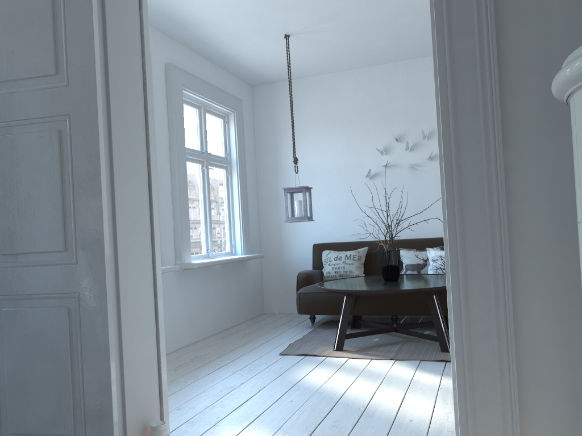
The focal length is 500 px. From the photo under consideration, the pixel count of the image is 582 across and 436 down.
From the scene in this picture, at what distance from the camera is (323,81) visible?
5.91 m

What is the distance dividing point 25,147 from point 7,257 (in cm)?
46

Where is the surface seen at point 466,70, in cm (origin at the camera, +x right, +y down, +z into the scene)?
(54, -48, 155)

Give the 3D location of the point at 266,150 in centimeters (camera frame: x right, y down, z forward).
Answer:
(-30, -94, 617)

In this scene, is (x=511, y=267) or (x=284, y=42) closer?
(x=511, y=267)

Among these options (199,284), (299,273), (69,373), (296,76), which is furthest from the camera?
(296,76)

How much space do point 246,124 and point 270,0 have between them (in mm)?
2151

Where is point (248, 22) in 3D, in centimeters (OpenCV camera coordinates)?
(-37, -178, 438)

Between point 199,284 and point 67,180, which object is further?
point 199,284

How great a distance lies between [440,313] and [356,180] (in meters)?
2.30

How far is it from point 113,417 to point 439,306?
8.66 ft

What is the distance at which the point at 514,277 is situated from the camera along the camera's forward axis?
5.10 feet

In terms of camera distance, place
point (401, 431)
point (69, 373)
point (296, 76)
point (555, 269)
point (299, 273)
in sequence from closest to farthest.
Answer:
point (555, 269), point (69, 373), point (401, 431), point (299, 273), point (296, 76)

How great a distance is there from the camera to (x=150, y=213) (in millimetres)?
2320

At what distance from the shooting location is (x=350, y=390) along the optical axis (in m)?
3.01

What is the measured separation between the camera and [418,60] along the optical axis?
5.52 meters

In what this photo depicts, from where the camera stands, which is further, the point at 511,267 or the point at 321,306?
the point at 321,306

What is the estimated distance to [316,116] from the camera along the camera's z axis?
19.5ft

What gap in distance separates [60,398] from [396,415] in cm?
160

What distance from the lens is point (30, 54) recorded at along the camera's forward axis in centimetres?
206

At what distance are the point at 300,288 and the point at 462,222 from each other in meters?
3.68

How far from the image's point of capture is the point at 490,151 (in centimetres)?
153

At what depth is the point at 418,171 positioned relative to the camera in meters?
5.53
